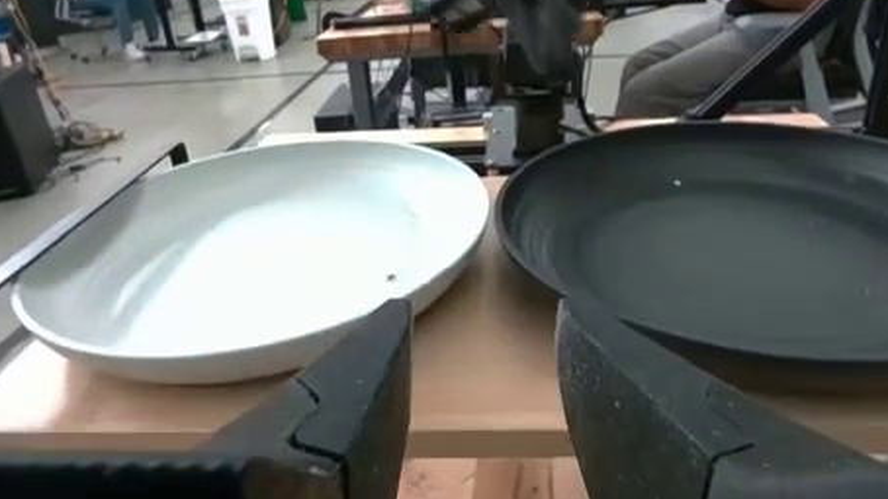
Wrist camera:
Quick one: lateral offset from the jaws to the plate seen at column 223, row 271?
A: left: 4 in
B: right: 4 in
A: left: 4 in
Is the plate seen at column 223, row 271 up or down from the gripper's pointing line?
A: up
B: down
B: down
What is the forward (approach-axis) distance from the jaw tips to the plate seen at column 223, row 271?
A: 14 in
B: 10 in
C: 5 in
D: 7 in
D: 7 in
